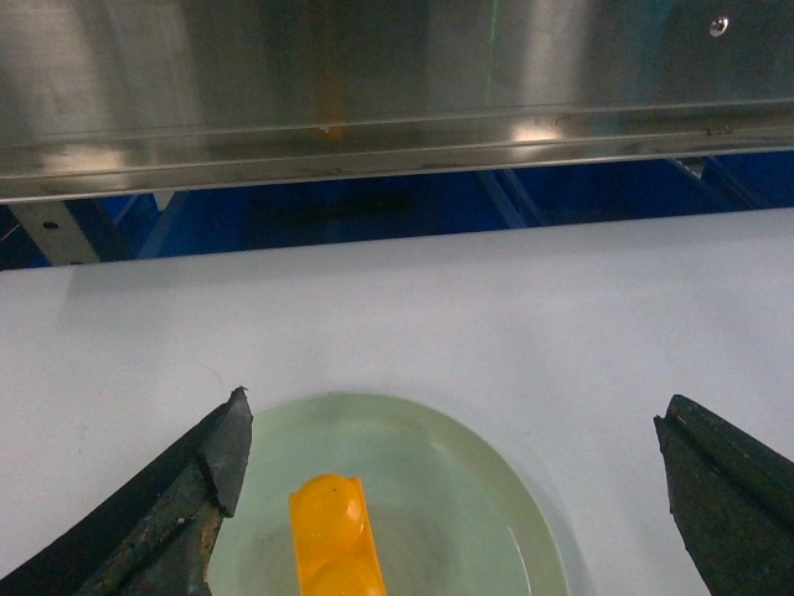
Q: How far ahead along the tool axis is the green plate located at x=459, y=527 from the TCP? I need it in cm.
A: 7.2 centimetres
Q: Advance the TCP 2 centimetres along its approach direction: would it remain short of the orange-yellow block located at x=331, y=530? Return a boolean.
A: true
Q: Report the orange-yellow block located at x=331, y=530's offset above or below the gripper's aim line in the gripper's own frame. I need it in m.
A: down: 0.086 metres
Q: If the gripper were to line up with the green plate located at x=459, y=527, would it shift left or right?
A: right
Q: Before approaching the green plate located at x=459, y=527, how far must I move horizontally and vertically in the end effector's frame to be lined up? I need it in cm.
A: right: 1.6 centimetres, then down: 13.4 centimetres
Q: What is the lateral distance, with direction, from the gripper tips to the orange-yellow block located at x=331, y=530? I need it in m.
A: left: 0.035 metres
